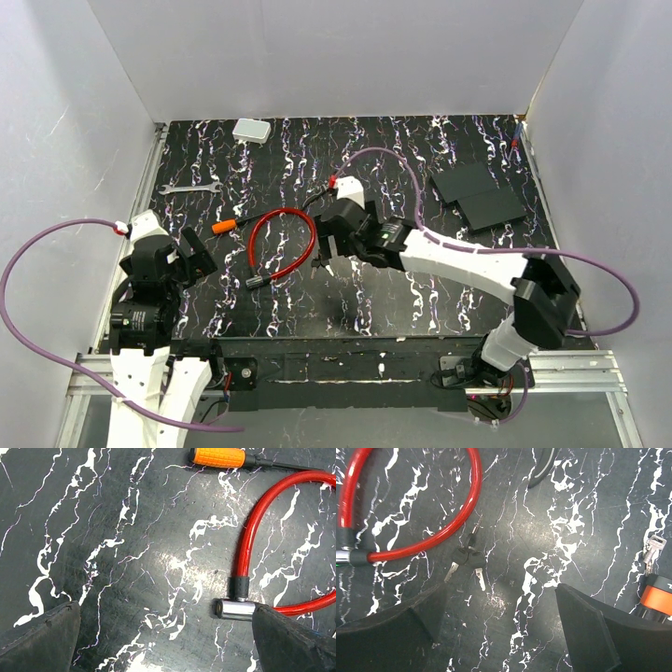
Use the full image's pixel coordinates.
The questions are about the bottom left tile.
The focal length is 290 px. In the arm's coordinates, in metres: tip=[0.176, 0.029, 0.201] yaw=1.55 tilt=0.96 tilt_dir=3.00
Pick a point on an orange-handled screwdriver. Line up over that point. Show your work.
Orange-handled screwdriver: pixel (219, 455)
Where the gripper would land: (139, 601)
Error right in the image ≈ 0.090 m
Error up in the image ≈ 0.169 m
Image right, in the arm's axes = (cos(yaw), sin(yaw)) = (cos(1.55), sin(1.55)) = (0.021, 1.000)
Image up, in the arm's axes = (-sin(yaw), cos(yaw)) = (-1.000, 0.021)
Move = error right × image right + error up × image up = 0.090 × (0.021, 1.000) + 0.169 × (-1.000, 0.021) = (-0.167, 0.094) m
New position = tip + move = (0.176, 0.029) + (-0.167, 0.094) = (0.009, 0.123) m
Length of the move = √((-0.167)² + 0.094²) = 0.192 m
Lined up already (within 0.02 m)? 0.192 ≥ 0.02, so no
